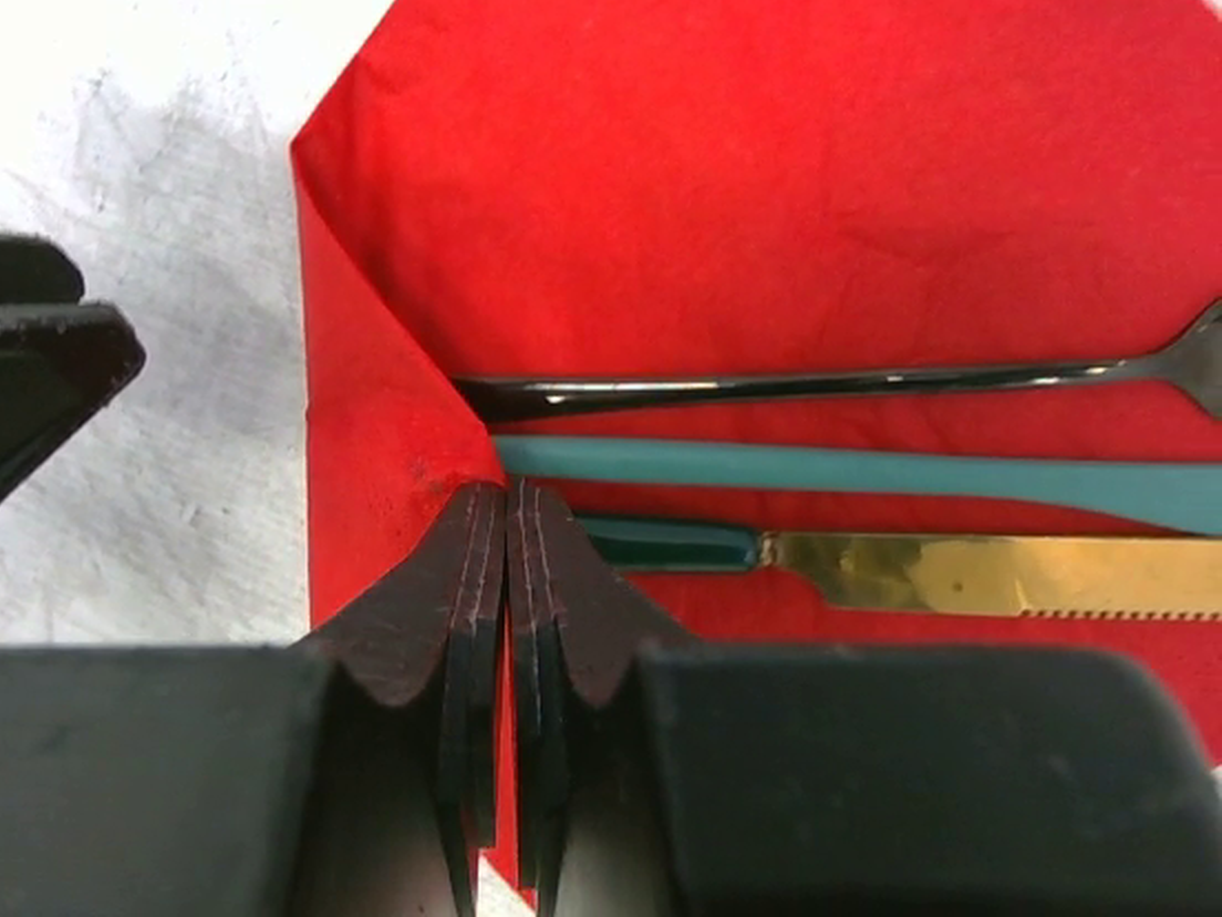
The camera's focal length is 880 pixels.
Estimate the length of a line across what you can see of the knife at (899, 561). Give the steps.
Real size ≈ 1.4 cm
Endpoints: (898, 610), (901, 535)
Size in the image = √((901 − 898)² + (610 − 535)²) = 75 px
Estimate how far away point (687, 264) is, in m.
0.159
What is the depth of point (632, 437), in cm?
16.6
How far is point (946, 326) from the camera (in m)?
0.149
